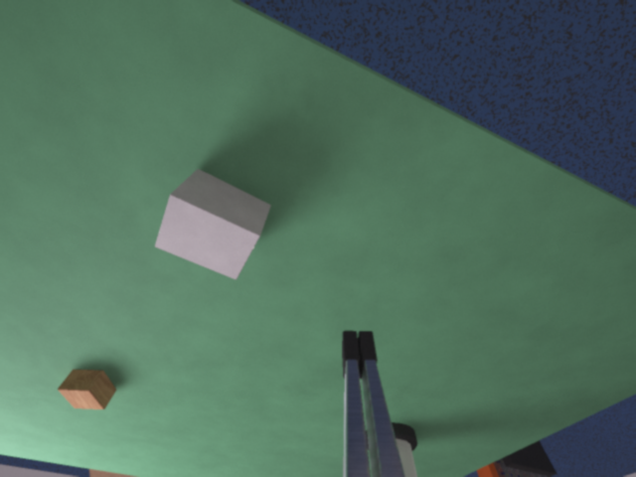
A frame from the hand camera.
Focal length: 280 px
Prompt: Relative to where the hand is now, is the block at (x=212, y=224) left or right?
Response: Left for the block at (x=212, y=224).

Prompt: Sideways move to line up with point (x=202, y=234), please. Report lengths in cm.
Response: About 10.8cm left, I think.

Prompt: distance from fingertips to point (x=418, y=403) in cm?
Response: 41.0cm.

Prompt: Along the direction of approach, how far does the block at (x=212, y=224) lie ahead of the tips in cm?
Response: I'd say 9.6cm.

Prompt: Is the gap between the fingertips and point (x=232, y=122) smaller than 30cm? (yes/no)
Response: Yes.

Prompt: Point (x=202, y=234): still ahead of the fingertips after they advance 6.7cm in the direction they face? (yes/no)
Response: Yes.

